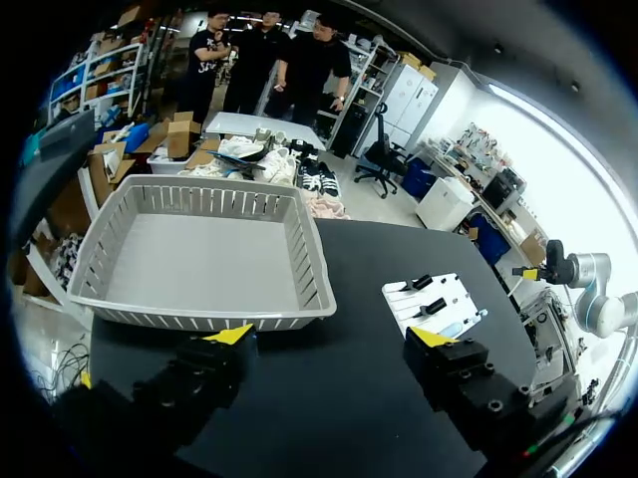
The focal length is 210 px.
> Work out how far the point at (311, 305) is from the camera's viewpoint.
Close to 26.6 centimetres.
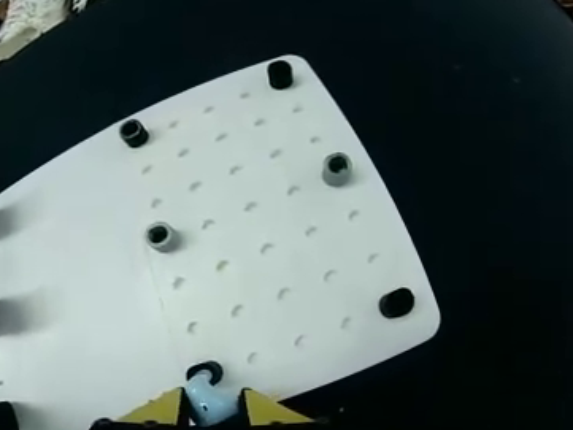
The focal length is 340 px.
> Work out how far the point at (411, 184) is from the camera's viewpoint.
Close to 15.6 centimetres.
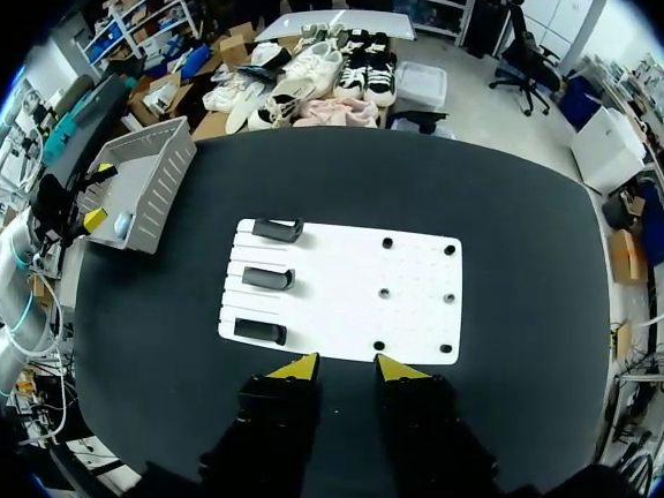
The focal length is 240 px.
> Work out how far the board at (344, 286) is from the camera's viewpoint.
Close to 28.2 centimetres.
